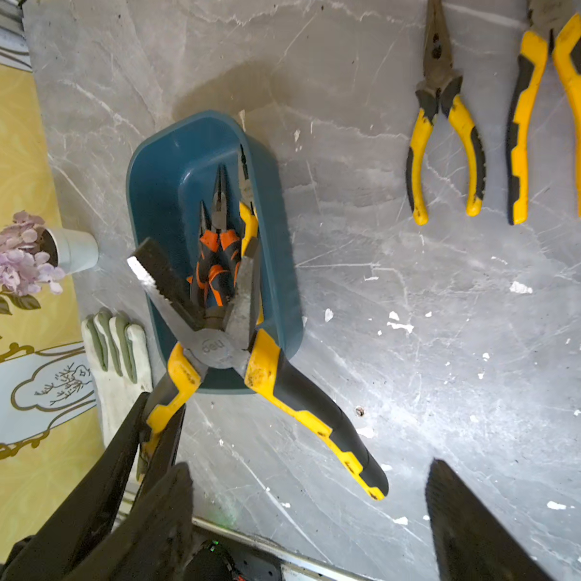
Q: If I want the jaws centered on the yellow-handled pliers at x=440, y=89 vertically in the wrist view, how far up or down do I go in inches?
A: 4.2 up
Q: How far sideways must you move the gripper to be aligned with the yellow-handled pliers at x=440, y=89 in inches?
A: 4.1 right
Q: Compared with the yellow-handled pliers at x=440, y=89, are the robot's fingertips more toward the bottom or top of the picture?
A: bottom
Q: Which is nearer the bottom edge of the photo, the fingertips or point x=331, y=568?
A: point x=331, y=568
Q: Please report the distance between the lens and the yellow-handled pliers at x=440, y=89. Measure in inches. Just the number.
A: 9.9
